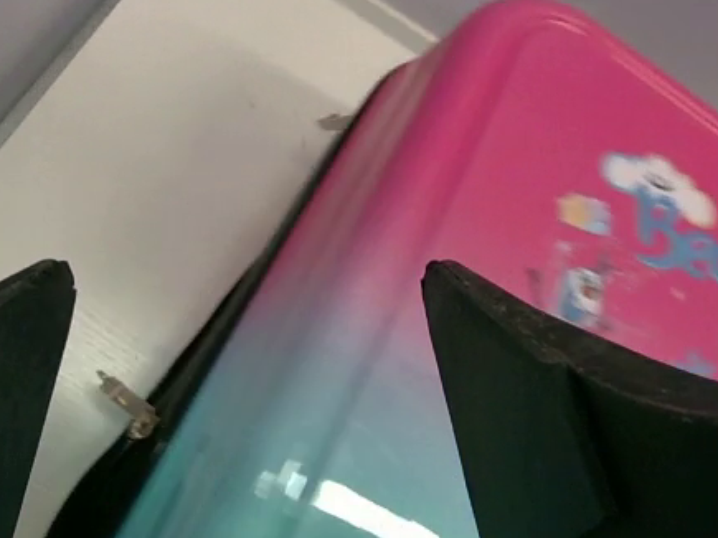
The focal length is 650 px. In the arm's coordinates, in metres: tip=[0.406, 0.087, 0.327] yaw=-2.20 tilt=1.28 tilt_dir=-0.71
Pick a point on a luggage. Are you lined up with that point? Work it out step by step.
Luggage: at (525, 154)
Spot straight below the gripper: (131, 388)
Error right in the image ≈ 0.149 m
Error up in the image ≈ 0.085 m
Image right, in the arm's axes = (cos(yaw), sin(yaw)) = (cos(-2.20), sin(-2.20)) = (-0.589, -0.808)
Image up, in the arm's axes = (-sin(yaw), cos(yaw)) = (0.808, -0.589)
Move = error right × image right + error up × image up = 0.149 × (-0.589, -0.808) + 0.085 × (0.808, -0.589) = (-0.019, -0.170) m
Goal = tip + move = (0.406, 0.087) + (-0.019, -0.170) = (0.387, -0.083) m
Length of the move = √((-0.019)² + (-0.170)²) = 0.171 m
Lined up (within 0.02 m)? 0.171 ≥ 0.02, so no
